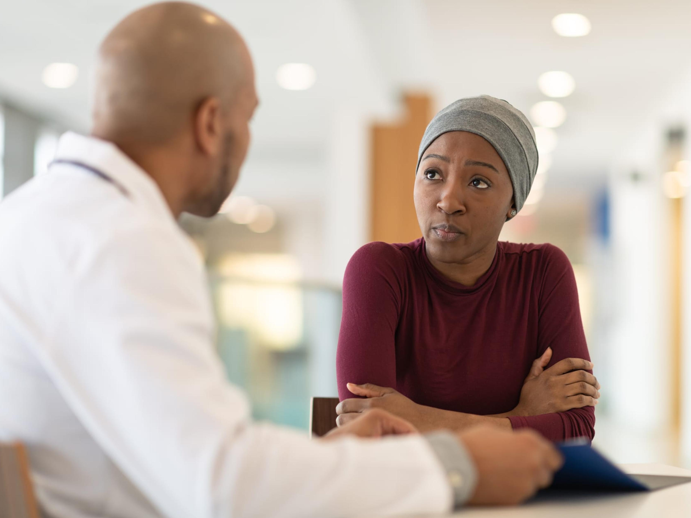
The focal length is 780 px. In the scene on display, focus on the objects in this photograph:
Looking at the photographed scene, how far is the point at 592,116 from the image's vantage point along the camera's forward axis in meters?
8.47

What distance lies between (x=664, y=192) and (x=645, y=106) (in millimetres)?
911

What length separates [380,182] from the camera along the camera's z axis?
27.2ft

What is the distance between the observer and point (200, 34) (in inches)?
40.0

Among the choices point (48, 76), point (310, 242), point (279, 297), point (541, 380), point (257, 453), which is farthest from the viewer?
point (310, 242)

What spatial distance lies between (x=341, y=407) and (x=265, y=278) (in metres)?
4.17

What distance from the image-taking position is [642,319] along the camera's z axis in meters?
8.80

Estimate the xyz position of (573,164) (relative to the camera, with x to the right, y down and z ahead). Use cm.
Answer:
(339, -141, 1160)

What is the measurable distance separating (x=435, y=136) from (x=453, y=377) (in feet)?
1.70

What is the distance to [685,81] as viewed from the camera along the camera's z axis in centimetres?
672

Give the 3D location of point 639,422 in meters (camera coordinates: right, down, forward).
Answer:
(3.34, 1.86, 8.84)

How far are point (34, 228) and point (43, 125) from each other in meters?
9.35

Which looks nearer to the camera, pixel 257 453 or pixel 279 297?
pixel 257 453

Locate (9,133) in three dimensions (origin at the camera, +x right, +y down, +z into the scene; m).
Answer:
(-3.80, -1.42, 8.80)

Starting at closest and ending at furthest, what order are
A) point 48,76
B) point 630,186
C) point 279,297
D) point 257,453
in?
point 257,453 → point 279,297 → point 48,76 → point 630,186

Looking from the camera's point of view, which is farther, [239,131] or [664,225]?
[664,225]

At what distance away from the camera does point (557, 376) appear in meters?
1.57

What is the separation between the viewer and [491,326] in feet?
5.42

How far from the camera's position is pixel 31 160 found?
9234mm

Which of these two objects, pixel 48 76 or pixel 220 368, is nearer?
pixel 220 368

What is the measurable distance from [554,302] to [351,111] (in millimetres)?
7087

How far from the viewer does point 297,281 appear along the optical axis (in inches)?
237

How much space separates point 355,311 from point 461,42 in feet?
15.8
